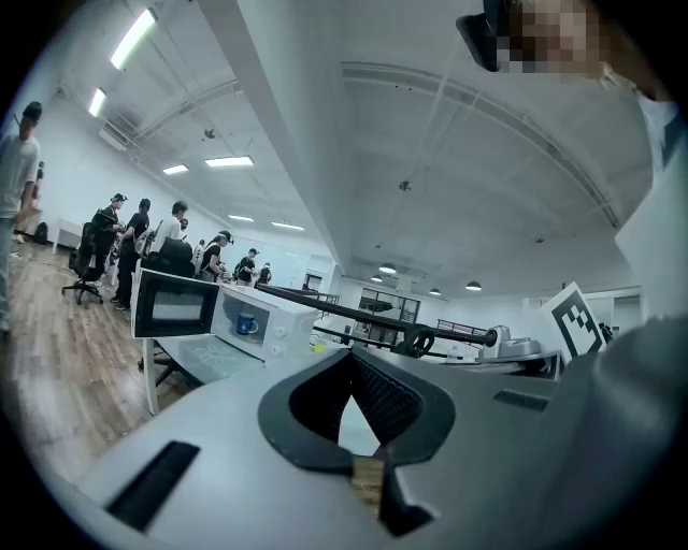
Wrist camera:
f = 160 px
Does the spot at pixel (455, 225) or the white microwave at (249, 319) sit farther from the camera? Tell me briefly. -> Farther: the spot at pixel (455, 225)
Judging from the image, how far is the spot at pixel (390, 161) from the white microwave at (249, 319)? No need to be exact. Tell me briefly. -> Approximately 3.0 meters.
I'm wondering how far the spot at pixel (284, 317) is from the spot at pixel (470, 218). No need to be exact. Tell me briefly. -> About 4.1 meters apart.
